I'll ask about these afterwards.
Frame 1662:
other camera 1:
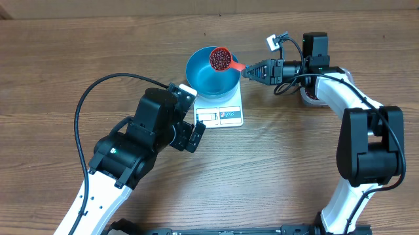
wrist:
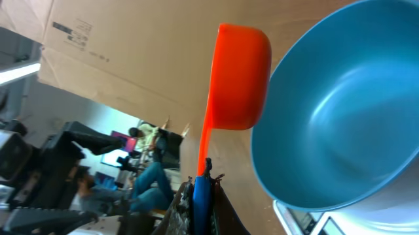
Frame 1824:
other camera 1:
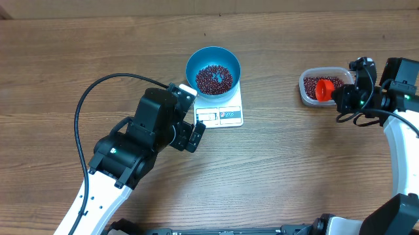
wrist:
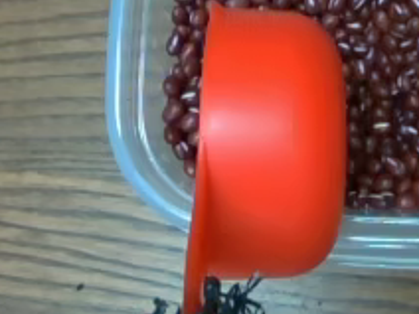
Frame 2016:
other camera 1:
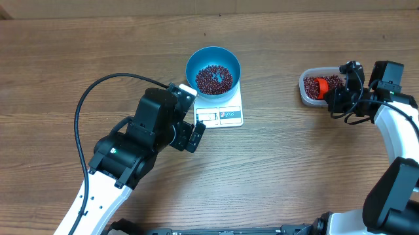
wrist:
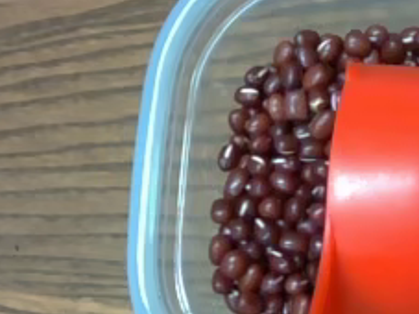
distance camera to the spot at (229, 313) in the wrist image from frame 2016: 15.9 cm
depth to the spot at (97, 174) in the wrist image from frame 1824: 27.1 cm
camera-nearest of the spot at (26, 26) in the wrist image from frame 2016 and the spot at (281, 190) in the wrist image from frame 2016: the spot at (281, 190) in the wrist image from frame 2016
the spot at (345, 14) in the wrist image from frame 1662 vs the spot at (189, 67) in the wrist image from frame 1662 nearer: the spot at (345, 14) in the wrist image from frame 1662
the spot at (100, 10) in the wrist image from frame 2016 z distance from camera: 25.7 cm
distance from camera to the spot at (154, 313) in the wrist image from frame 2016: 13.4 cm
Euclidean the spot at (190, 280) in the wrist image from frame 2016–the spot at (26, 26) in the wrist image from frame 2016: 16.4 cm
